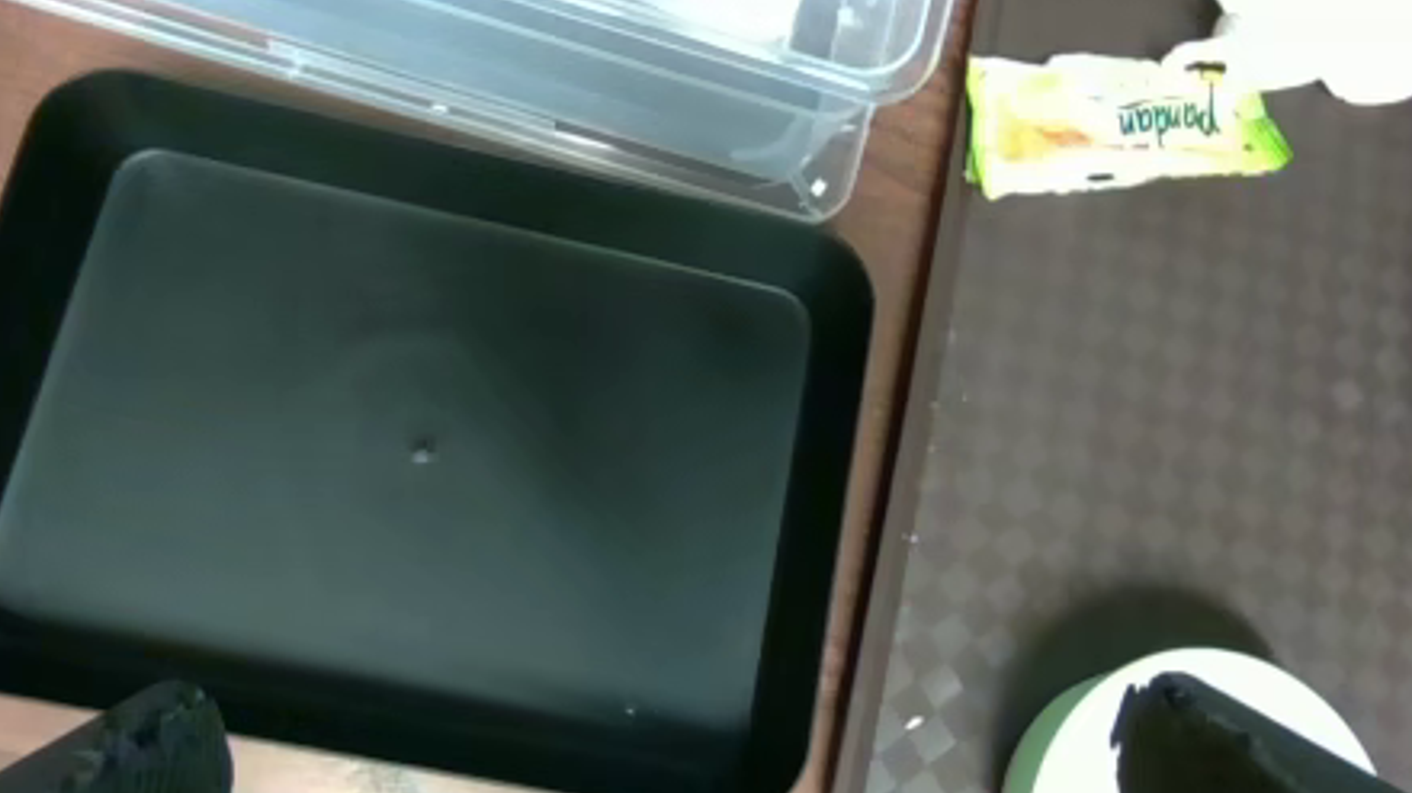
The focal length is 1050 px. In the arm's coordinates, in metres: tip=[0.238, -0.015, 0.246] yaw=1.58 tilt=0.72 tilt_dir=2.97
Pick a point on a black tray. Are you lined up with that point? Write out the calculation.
Black tray: pixel (383, 441)
Going straight down, the gripper lands at: (540, 656)
Offset right in the picture ≈ -0.054 m
Offset up in the picture ≈ 0.068 m
Picture right, in the arm's axes = (cos(yaw), sin(yaw)) = (cos(1.58), sin(1.58)) = (-0.009, 1.000)
Picture up, in the arm's axes = (-sin(yaw), cos(yaw)) = (-1.000, -0.009)
Move = offset right · picture right + offset up · picture up = -0.054 · (-0.009, 1.000) + 0.068 · (-1.000, -0.009) = (-0.068, -0.055) m
Goal = tip + move = (0.238, -0.015) + (-0.068, -0.055) = (0.170, -0.070) m
Length of the move = √((-0.068)² + (-0.055)²) = 0.087 m
Lined up (within 0.02 m)? 0.087 ≥ 0.02, so no
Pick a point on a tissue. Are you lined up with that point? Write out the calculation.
Tissue: pixel (1323, 8)
Going straight down, the gripper lands at: (540, 656)
Offset right in the picture ≈ 0.295 m
Offset up in the picture ≈ 0.249 m
Picture right, in the arm's axes = (cos(yaw), sin(yaw)) = (cos(1.58), sin(1.58)) = (-0.009, 1.000)
Picture up, in the arm's axes = (-sin(yaw), cos(yaw)) = (-1.000, -0.009)
Move = offset right · picture right + offset up · picture up = 0.295 · (-0.009, 1.000) + 0.249 · (-1.000, -0.009) = (-0.252, 0.293) m
Goal = tip + move = (0.238, -0.015) + (-0.252, 0.293) = (-0.014, 0.278) m
Length of the move = √((-0.252)² + 0.293²) = 0.386 m
Lined up (within 0.02 m)? 0.386 ≥ 0.02, so no
